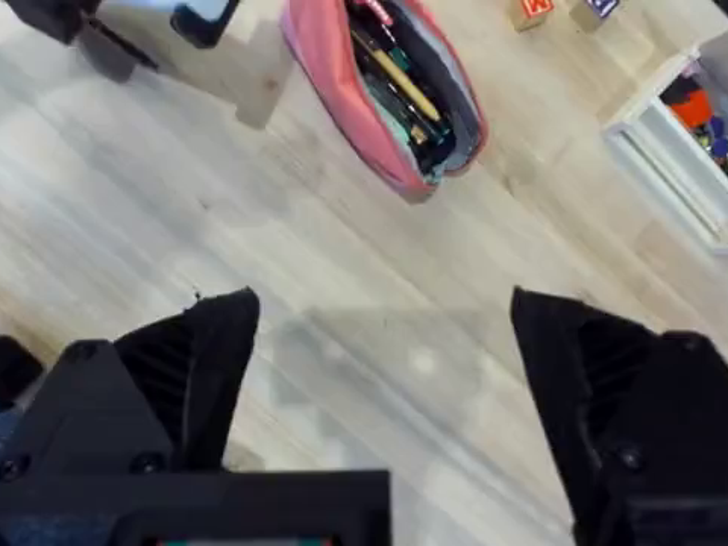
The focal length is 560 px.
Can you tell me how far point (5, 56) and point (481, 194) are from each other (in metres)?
0.453

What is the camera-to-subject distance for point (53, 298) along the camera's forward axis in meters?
0.503

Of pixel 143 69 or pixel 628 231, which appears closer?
pixel 143 69

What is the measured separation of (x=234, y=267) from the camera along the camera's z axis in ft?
1.714

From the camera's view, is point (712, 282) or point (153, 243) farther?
point (712, 282)

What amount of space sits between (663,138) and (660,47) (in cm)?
10.8

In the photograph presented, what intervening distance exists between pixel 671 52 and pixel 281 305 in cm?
49.0

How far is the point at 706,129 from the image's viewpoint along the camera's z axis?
1.817 ft

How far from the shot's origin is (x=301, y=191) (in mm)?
530

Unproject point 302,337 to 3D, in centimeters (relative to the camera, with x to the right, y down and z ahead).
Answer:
(-5.8, 6.1, 53.0)

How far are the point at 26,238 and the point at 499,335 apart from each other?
44.8cm

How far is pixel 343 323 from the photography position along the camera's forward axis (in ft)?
1.756

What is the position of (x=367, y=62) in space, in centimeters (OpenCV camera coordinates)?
(0.4, -19.3, 50.6)

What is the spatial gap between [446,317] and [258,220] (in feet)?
0.673

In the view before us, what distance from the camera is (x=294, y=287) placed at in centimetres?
52.9

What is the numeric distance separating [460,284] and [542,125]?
18.5 cm

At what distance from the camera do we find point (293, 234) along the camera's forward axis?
0.529 m

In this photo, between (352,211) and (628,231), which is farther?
(628,231)

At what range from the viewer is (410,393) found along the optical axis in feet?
1.783

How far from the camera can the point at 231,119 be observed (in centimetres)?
52.2

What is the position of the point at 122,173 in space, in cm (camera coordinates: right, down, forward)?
(-21.9, -9.1, 51.0)
